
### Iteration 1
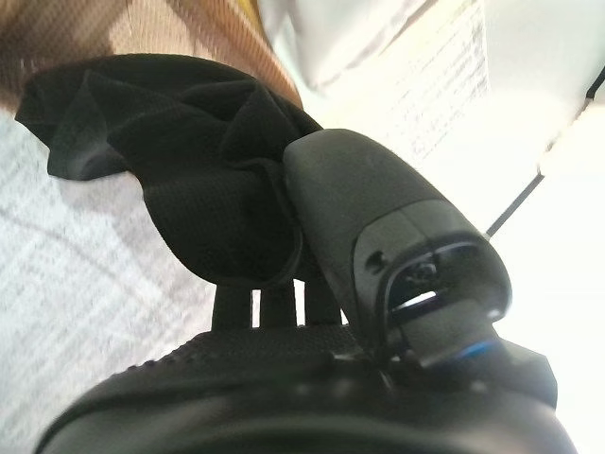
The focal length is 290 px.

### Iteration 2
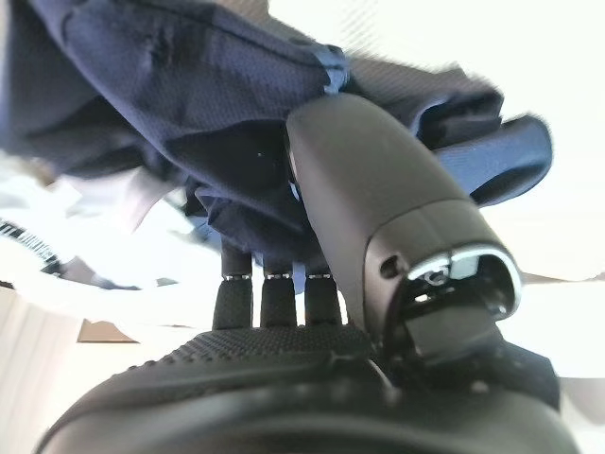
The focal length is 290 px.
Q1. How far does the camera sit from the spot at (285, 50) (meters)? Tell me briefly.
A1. Maybe 0.101 m.

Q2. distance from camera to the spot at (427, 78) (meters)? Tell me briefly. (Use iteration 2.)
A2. Looks like 0.131 m.

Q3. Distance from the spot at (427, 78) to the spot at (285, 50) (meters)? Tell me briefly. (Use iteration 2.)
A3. It comes to 0.069 m.

